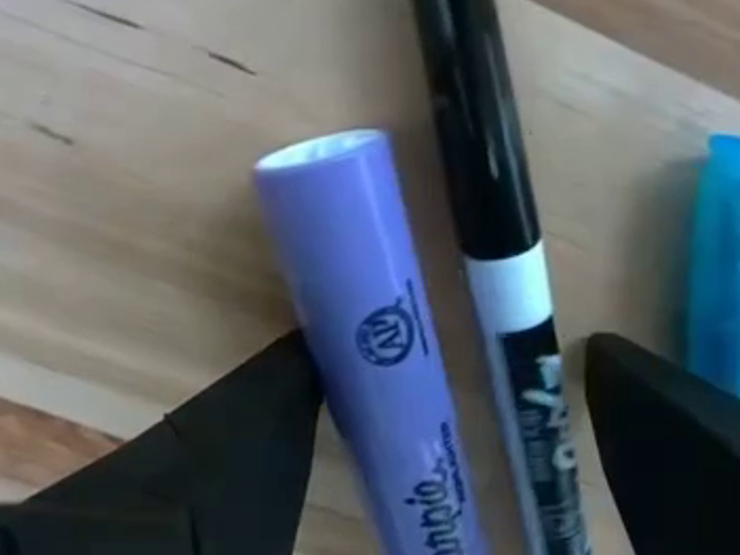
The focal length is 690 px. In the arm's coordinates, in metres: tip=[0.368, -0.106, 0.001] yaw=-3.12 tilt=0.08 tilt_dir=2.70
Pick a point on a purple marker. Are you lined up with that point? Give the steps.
Purple marker: at (376, 395)
Where the gripper would land: (462, 369)
Gap right in the image ≈ -0.014 m
Gap up in the image ≈ 0.006 m, after correcting for the viewing angle (in raw pixels, the point is below the landing spot)
Image right, in the arm's axes = (cos(yaw), sin(yaw)) = (cos(-3.12), sin(-3.12)) = (-1.000, -0.022)
Image up, in the arm's axes = (-sin(yaw), cos(yaw)) = (0.022, -1.000)
Move = gap right × image right + gap up × image up = -0.014 × (-1.000, -0.022) + 0.006 × (0.022, -1.000) = (0.014, -0.006) m
New position = tip + move = (0.368, -0.106) + (0.014, -0.006) = (0.382, -0.112) m
Length of the move = √(0.014² + (-0.006)²) = 0.015 m
Lined up (within 0.02 m)? 0.015 < 0.02, so yes
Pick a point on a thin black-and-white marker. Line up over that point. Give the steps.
Thin black-and-white marker: at (490, 224)
Where the gripper would land: (462, 369)
Gap right in the image ≈ 0.002 m
Gap up in the image ≈ 0.028 m
Image right, in the arm's axes = (cos(yaw), sin(yaw)) = (cos(-3.12), sin(-3.12)) = (-1.000, -0.022)
Image up, in the arm's axes = (-sin(yaw), cos(yaw)) = (0.022, -1.000)
Move = gap right × image right + gap up × image up = 0.002 × (-1.000, -0.022) + 0.028 × (0.022, -1.000) = (-0.001, -0.028) m
New position = tip + move = (0.368, -0.106) + (-0.001, -0.028) = (0.367, -0.134) m
Length of the move = √((-0.001)² + (-0.028)²) = 0.028 m
Lined up before the move (within 0.02 m)? 0.028 ≥ 0.02, so no
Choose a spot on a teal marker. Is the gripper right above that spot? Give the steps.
Teal marker: at (736, 277)
Where the gripper would land: (462, 369)
Gap right in the image ≈ 0.035 m
Gap up in the image ≈ 0.020 m
Image right, in the arm's axes = (cos(yaw), sin(yaw)) = (cos(-3.12), sin(-3.12)) = (-1.000, -0.022)
Image up, in the arm's axes = (-sin(yaw), cos(yaw)) = (0.022, -1.000)
Move = gap right × image right + gap up × image up = 0.035 × (-1.000, -0.022) + 0.020 × (0.022, -1.000) = (-0.035, -0.021) m
New position = tip + move = (0.368, -0.106) + (-0.035, -0.021) = (0.333, -0.127) m
Length of the move = √((-0.035)² + (-0.021)²) = 0.041 m
Lined up (within 0.02 m)? 0.041 ≥ 0.02, so no
